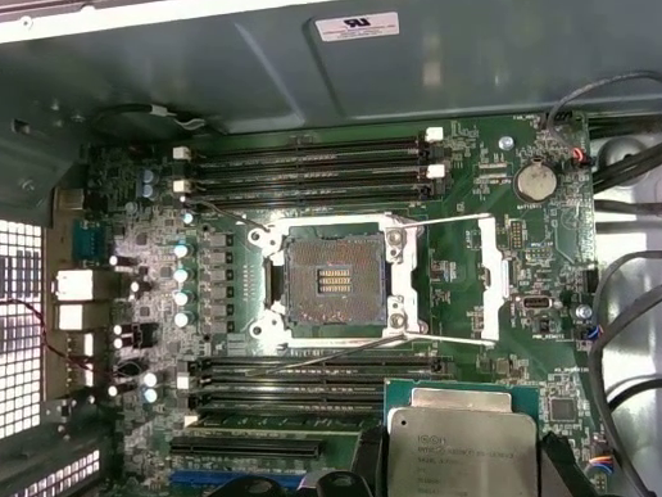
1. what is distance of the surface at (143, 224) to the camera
The surface at (143, 224) sits 12.1 in from the camera.
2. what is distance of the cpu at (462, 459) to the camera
The cpu at (462, 459) sits 5.4 in from the camera.
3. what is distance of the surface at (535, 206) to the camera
The surface at (535, 206) sits 10.6 in from the camera.
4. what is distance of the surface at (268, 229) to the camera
The surface at (268, 229) sits 11.5 in from the camera.
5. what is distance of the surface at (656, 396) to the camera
The surface at (656, 396) sits 10.4 in from the camera.
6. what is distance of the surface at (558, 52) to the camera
The surface at (558, 52) sits 8.0 in from the camera.
